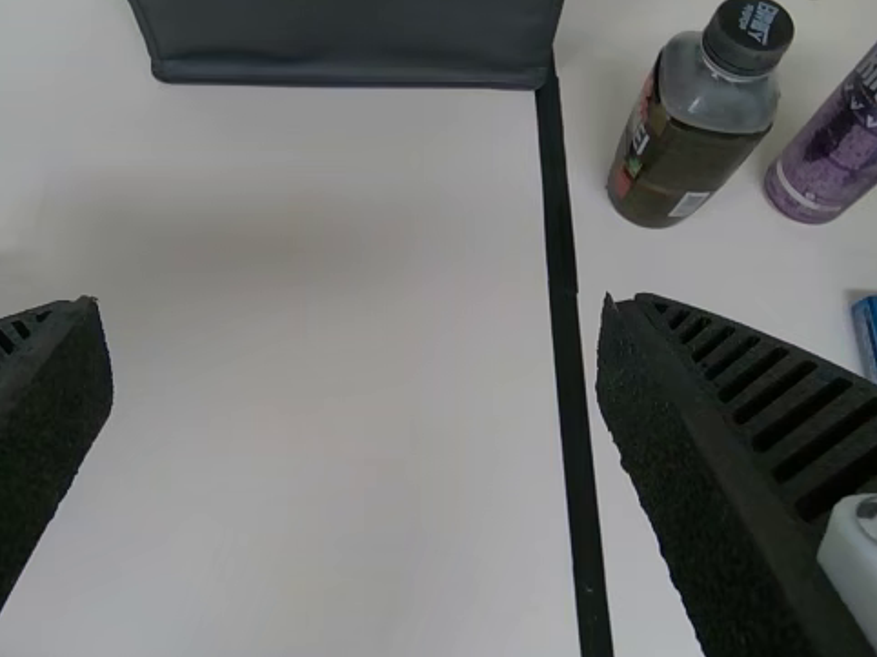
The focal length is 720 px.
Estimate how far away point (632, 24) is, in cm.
57.0
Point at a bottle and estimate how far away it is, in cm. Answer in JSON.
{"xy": [705, 108], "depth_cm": 38.3}
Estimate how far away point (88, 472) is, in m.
0.42
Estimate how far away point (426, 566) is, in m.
0.40
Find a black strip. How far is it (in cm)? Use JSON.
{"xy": [595, 639], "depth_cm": 38.8}
